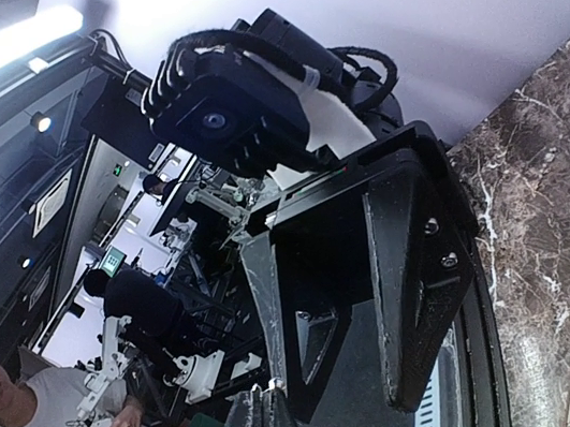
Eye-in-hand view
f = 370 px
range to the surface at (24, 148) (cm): 340
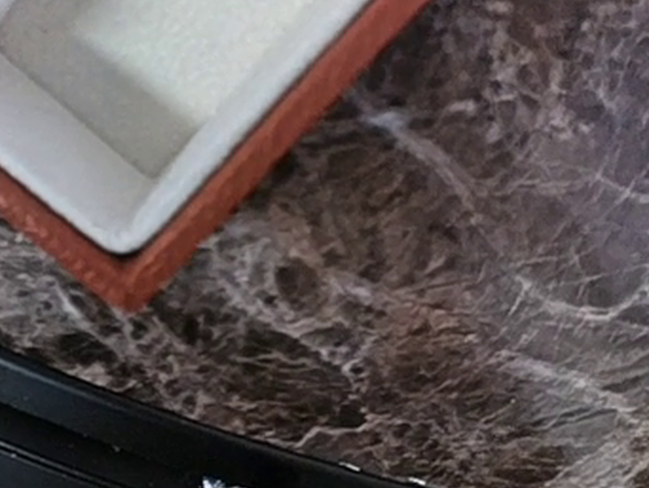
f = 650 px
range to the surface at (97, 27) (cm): 7
